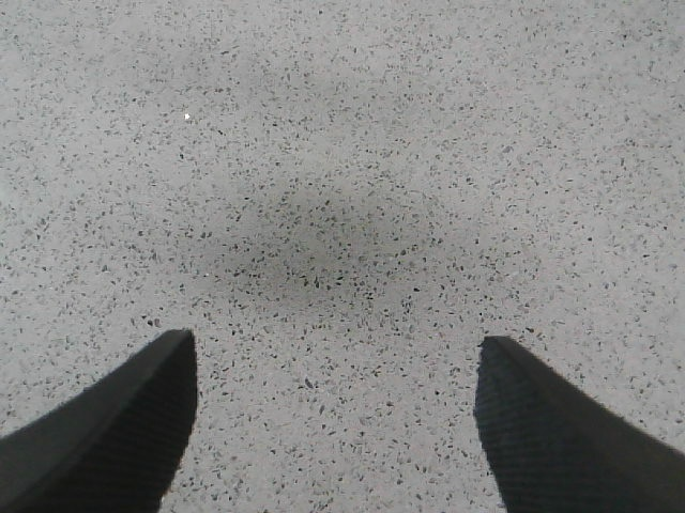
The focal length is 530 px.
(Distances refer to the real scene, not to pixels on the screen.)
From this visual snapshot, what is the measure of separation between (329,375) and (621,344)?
145 mm

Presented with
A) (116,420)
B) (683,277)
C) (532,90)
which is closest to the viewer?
(116,420)

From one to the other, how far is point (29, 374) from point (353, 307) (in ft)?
0.531

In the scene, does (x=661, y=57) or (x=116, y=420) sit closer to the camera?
(x=116, y=420)

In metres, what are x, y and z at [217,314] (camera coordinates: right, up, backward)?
(-0.062, -0.036, -0.268)

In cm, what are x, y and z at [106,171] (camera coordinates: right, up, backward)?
(-12.7, 4.0, -29.0)

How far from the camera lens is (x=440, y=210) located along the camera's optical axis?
28.4cm

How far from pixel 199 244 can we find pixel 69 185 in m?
0.080

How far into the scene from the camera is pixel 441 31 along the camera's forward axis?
1.040 feet

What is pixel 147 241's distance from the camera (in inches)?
10.99

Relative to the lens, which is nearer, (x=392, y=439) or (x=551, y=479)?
(x=551, y=479)

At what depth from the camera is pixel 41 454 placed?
0.221 ft

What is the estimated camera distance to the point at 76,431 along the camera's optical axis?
74 mm

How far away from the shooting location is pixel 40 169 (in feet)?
0.953

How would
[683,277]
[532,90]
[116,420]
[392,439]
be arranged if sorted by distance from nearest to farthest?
[116,420]
[392,439]
[683,277]
[532,90]

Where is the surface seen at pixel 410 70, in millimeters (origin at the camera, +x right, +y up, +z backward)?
(42, 102, -309)

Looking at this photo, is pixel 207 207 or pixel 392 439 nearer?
pixel 392 439

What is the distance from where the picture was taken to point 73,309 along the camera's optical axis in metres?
0.269

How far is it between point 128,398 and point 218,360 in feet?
0.599

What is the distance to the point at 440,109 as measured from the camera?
30.2 cm

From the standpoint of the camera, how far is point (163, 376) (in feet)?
0.314

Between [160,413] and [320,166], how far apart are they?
0.211 m

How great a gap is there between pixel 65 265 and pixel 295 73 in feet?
0.539
